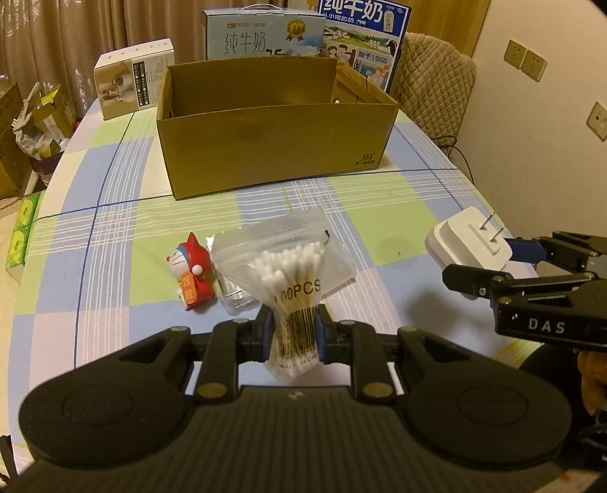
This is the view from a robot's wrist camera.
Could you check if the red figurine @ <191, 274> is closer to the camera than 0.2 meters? no
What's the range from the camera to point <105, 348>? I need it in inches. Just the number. 9.1
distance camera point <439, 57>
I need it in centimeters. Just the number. 68.9
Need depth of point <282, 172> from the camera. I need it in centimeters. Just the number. 39.7
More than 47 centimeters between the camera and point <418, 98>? yes
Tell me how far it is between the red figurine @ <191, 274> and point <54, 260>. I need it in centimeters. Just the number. 22.8
